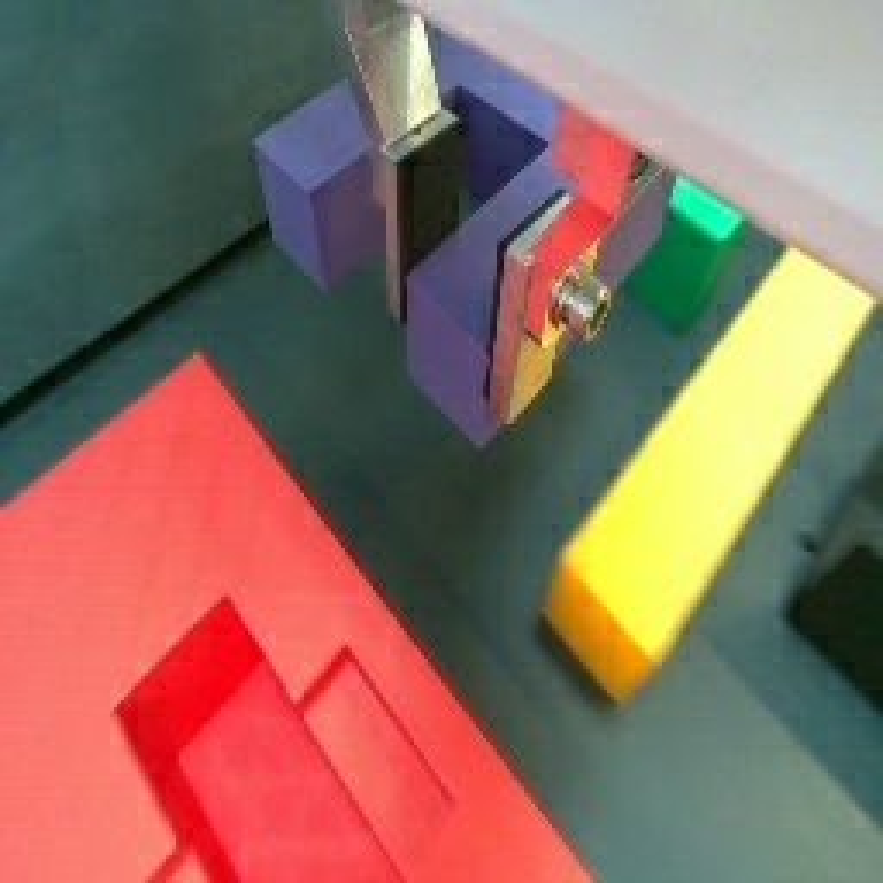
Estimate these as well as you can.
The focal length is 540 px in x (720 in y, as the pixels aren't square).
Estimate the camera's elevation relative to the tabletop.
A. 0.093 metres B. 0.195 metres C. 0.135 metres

B.

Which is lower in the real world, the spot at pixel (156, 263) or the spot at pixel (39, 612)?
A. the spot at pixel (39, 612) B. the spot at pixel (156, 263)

B.

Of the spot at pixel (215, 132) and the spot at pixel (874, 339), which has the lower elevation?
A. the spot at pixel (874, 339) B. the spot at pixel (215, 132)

A.

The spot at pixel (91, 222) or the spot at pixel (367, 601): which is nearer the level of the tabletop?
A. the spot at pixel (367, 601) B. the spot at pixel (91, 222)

B.

